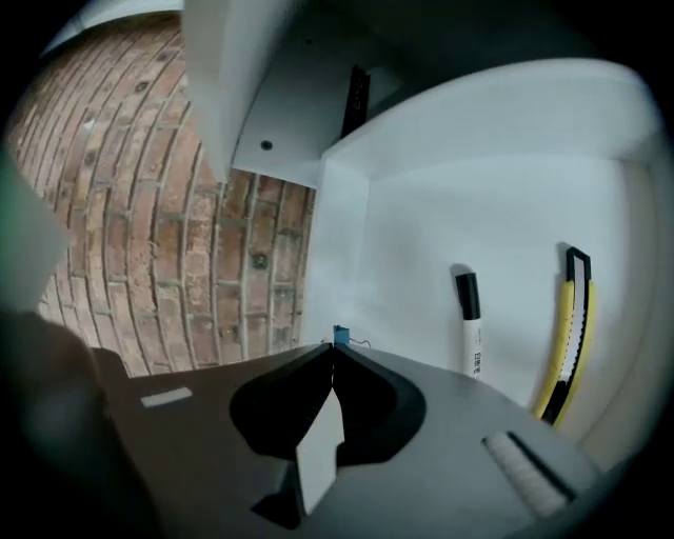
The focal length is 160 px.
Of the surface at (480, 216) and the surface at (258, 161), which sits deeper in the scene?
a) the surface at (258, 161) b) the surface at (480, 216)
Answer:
a
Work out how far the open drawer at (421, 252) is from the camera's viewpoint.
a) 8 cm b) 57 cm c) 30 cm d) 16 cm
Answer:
d
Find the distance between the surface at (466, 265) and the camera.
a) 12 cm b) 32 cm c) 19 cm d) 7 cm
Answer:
a
